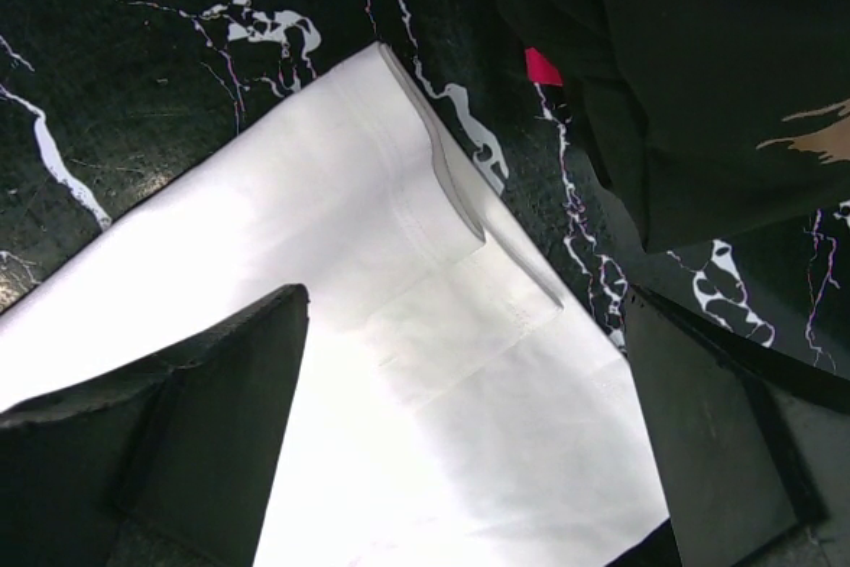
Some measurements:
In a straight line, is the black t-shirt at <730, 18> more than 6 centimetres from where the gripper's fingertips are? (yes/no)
Yes.
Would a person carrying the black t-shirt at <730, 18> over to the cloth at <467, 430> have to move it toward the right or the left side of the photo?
Left.
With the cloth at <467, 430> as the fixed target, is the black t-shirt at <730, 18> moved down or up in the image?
Down.
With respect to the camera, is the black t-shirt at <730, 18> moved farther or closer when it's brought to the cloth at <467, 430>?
Farther.
